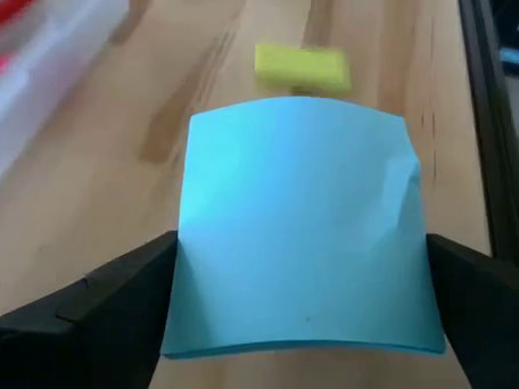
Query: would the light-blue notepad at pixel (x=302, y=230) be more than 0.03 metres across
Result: yep
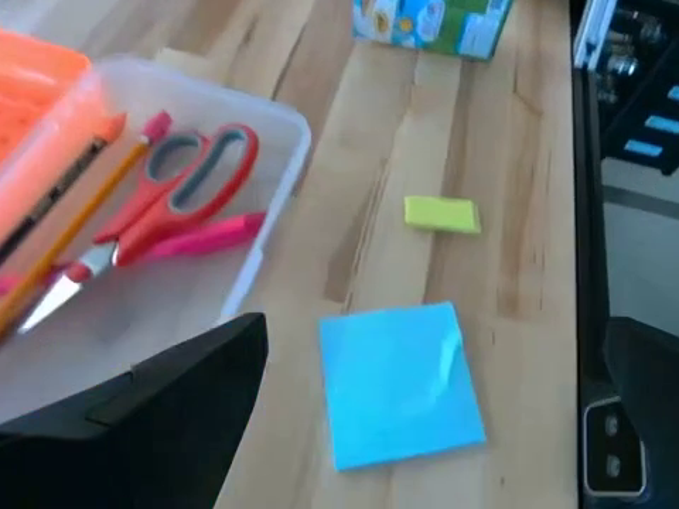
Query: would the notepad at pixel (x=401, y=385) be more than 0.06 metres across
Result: yep
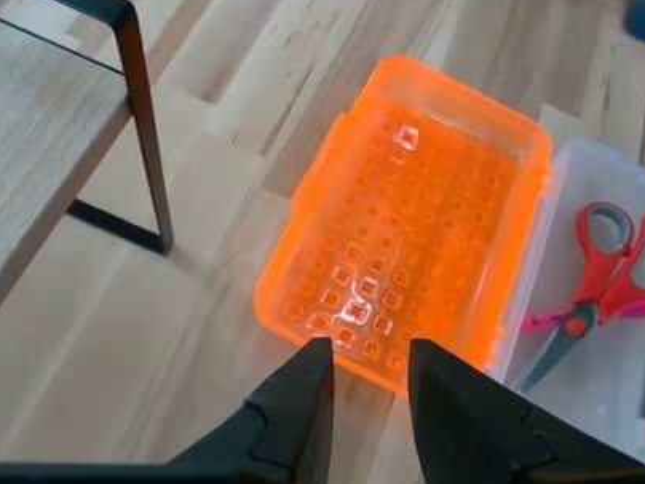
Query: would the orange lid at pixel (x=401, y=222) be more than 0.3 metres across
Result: nope
